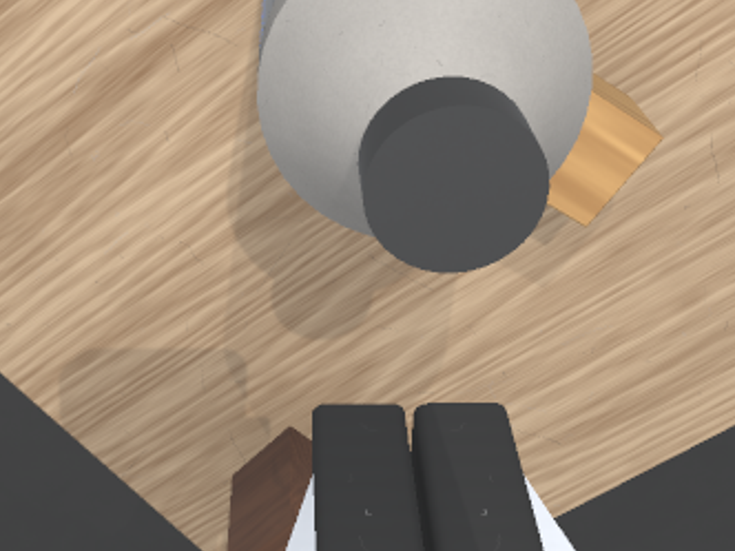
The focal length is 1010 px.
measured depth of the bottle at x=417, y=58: 0.172 m
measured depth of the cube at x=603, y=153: 0.285 m
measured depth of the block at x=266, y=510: 0.344 m
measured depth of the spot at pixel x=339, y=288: 0.341 m
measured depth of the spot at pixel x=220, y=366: 0.354 m
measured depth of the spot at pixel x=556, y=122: 0.191 m
